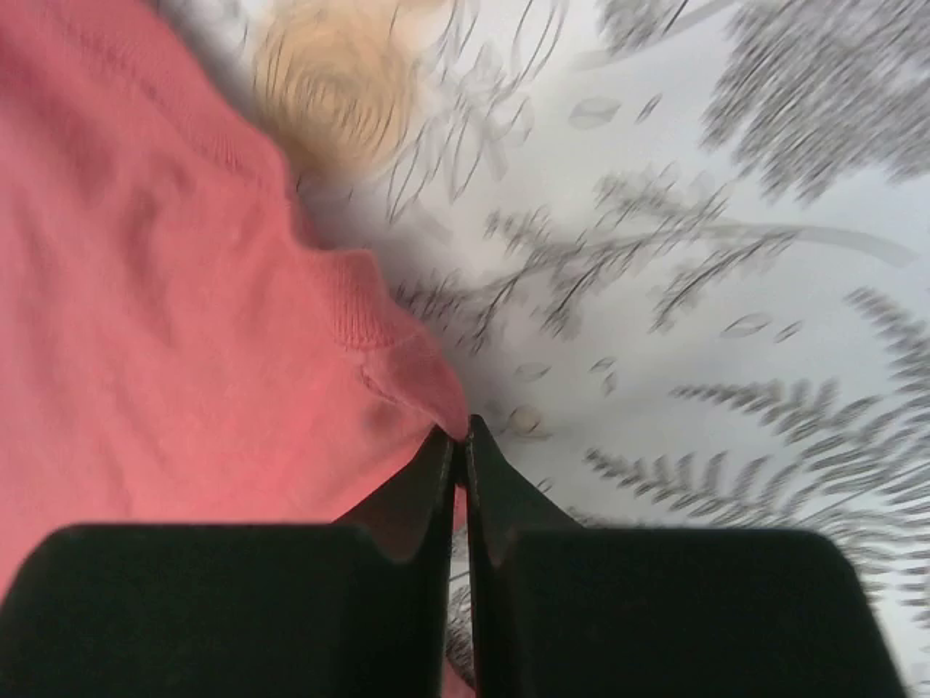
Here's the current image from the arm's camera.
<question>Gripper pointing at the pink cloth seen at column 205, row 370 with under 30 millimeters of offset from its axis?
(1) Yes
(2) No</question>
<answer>(2) No</answer>
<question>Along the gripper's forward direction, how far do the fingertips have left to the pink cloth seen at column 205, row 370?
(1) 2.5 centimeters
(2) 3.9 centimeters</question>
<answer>(1) 2.5 centimeters</answer>
